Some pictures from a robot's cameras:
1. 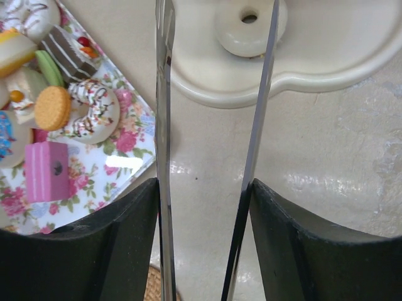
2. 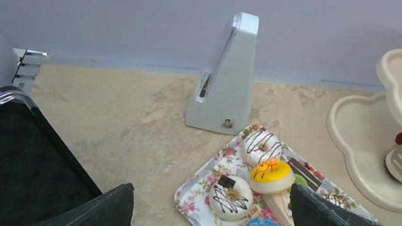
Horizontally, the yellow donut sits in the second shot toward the right.
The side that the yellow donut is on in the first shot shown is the left.
